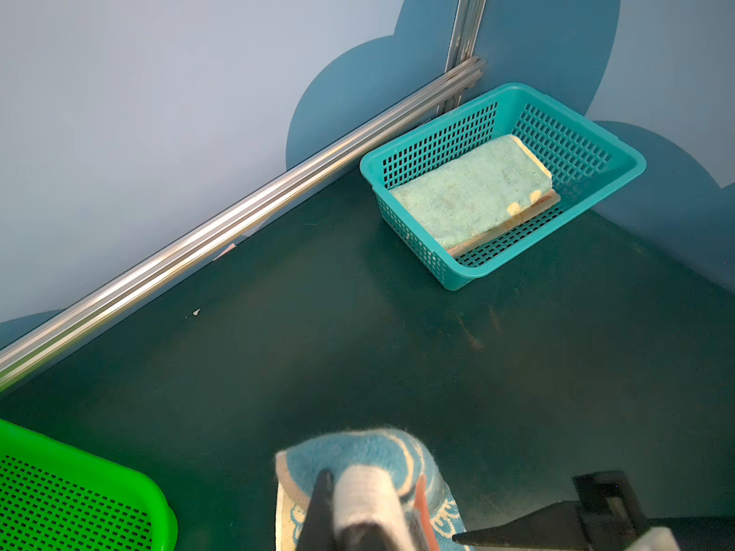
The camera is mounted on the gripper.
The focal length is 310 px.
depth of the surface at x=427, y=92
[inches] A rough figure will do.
24 inches
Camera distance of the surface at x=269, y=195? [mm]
496 millimeters
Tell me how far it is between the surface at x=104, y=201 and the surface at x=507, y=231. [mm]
594 millimeters
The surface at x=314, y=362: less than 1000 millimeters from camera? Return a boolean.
true
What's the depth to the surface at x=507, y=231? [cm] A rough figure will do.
55 centimeters
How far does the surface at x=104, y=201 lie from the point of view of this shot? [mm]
365 millimeters
